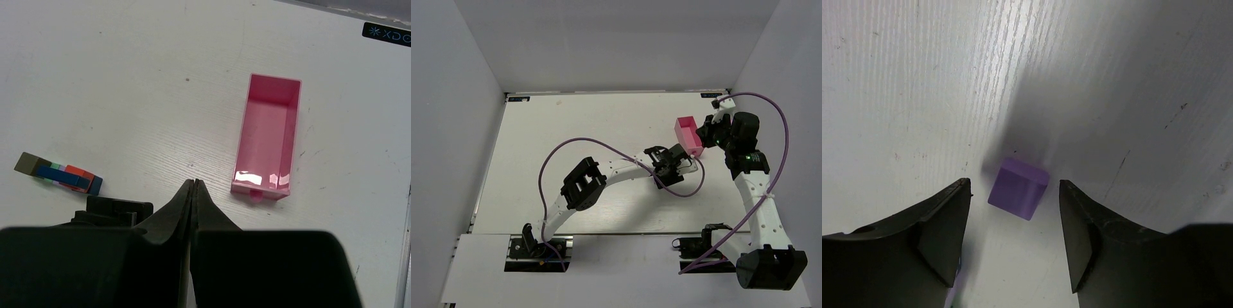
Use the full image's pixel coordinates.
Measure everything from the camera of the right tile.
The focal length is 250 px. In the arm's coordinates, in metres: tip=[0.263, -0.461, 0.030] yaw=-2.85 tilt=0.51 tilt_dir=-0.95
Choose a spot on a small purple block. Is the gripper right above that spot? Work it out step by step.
Small purple block: at (1018, 188)
Spot straight below the gripper: (1013, 184)
Gap right in the picture ≈ 0.003 m
Gap up in the picture ≈ -0.001 m
Picture right, in the arm's axes = (cos(yaw), sin(yaw)) = (cos(-2.85), sin(-2.85)) = (-0.958, -0.287)
Picture up, in the arm's axes = (-sin(yaw), cos(yaw)) = (0.287, -0.958)
Move = gap right * picture right + gap up * picture up = 0.003 * (-0.958, -0.287) + (-0.001) * (0.287, -0.958) = (-0.003, 0.000) m
Target = tip + move = (0.263, -0.461) + (-0.003, 0.000) = (0.260, -0.461) m
Length of the move = sqrt((-0.003)^2 + 0.000^2) = 0.003 m
Lined up (within 0.02 m)? 0.003 < 0.02, so yes
